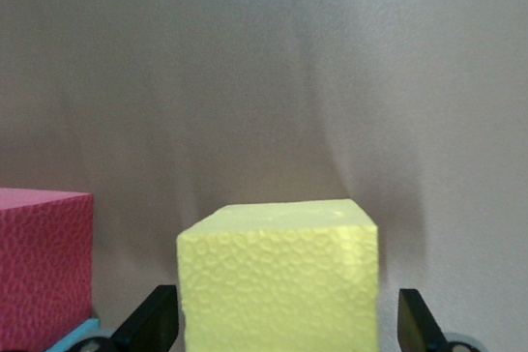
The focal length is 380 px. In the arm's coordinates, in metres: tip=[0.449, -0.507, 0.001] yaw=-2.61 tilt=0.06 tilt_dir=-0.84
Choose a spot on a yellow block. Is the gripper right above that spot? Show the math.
Yellow block: pixel (278, 297)
Spot straight below the gripper: (289, 307)
Offset right in the image ~ 0.003 m
Offset up in the image ~ 0.026 m
Image right, in the arm's axes = (cos(yaw), sin(yaw)) = (cos(-2.61), sin(-2.61)) = (-0.862, -0.507)
Image up, in the arm's axes = (-sin(yaw), cos(yaw)) = (0.507, -0.862)
Move = offset right * image right + offset up * image up = 0.003 * (-0.862, -0.507) + 0.026 * (0.507, -0.862) = (0.011, -0.024) m
Target = tip + move = (0.449, -0.507) + (0.011, -0.024) = (0.460, -0.531) m
Length of the move = sqrt(0.011**2 + (-0.024)**2) = 0.026 m
Lined up (within 0.02 m)? 0.026 >= 0.02, so no
